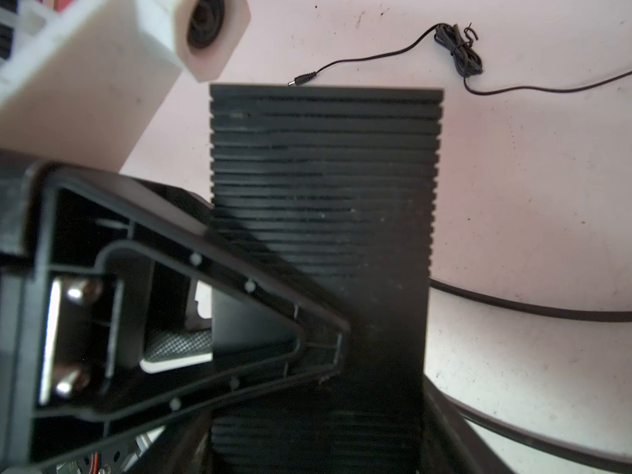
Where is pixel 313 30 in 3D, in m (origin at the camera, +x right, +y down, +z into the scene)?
(-0.004, -0.241, 0.330)

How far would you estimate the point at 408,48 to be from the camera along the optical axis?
0.27 meters

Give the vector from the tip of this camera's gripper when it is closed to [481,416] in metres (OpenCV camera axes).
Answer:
(0.119, 0.068, 0.094)

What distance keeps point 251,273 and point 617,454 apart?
0.25 m

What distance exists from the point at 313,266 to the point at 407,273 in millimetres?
26

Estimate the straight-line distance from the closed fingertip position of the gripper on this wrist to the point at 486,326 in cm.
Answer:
16.7

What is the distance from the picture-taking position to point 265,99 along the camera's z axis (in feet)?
0.23

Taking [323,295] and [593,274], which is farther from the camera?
[593,274]

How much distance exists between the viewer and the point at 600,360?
0.572 feet

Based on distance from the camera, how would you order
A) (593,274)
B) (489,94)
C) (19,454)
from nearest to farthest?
(19,454) < (593,274) < (489,94)

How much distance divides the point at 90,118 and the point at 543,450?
0.29 metres

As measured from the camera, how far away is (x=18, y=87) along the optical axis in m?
0.06

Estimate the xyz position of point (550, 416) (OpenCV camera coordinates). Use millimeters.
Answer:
(153, 110, 177)

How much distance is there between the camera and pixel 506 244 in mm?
207

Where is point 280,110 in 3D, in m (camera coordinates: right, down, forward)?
(-0.009, -0.031, 0.069)

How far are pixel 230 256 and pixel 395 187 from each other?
46 mm

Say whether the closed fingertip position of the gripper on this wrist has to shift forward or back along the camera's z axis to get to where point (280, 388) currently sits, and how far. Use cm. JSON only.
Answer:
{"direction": "back", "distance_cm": 2.2}

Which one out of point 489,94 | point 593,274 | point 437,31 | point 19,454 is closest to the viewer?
point 19,454

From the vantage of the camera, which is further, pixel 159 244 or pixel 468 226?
pixel 468 226

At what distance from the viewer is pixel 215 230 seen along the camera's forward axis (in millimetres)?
74

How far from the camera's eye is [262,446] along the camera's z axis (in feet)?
0.26

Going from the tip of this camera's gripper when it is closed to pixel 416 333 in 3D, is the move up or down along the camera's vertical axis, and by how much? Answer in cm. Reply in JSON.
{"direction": "up", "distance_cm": 2.5}

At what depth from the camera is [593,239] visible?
0.19 m

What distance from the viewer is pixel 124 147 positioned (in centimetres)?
10.1

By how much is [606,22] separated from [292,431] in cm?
34.8

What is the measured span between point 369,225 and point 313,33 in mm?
348

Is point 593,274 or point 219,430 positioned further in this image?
point 593,274
